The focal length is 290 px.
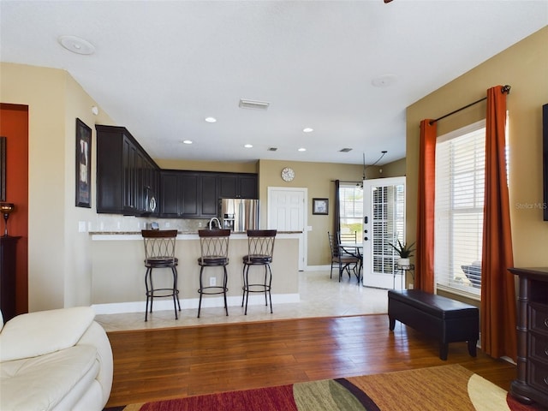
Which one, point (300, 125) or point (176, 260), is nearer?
point (176, 260)

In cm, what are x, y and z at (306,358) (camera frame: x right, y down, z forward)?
(28, 130, 246)

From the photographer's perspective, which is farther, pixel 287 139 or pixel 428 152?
pixel 287 139

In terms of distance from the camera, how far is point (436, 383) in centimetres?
208

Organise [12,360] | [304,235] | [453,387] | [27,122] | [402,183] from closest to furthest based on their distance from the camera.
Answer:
[12,360] → [453,387] → [27,122] → [402,183] → [304,235]

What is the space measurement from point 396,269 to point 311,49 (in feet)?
13.2

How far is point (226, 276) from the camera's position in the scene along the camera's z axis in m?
3.75

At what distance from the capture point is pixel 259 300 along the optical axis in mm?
4090

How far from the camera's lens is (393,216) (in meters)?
5.18

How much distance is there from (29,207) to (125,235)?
1118 millimetres

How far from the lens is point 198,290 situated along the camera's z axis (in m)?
3.77

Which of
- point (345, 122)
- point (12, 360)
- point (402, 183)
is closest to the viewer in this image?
point (12, 360)

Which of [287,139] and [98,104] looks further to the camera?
[287,139]

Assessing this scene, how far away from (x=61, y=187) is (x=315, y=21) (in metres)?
2.69

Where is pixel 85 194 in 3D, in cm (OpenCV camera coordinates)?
(-210, -12, 321)

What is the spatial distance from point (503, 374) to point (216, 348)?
91.3 inches

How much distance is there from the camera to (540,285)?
1.91 m

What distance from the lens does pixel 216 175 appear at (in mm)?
7039

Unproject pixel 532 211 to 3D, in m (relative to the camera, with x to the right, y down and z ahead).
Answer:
(2.01, 0.05, 2.25)

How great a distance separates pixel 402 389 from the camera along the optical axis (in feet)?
6.60

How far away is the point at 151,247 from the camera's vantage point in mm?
3865

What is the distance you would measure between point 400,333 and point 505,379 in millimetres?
969

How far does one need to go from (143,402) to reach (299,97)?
3.18 metres
